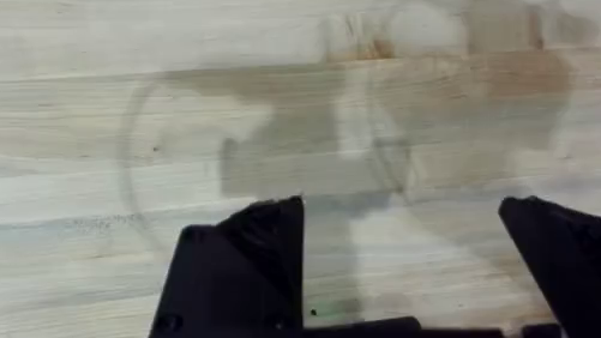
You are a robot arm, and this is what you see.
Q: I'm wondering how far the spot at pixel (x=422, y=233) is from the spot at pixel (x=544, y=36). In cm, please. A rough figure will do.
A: 25 centimetres
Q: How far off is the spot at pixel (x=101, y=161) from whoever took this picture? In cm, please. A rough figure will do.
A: 44 centimetres
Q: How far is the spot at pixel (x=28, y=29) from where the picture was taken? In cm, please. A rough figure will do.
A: 41 centimetres
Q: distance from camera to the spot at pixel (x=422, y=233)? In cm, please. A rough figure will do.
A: 48 centimetres
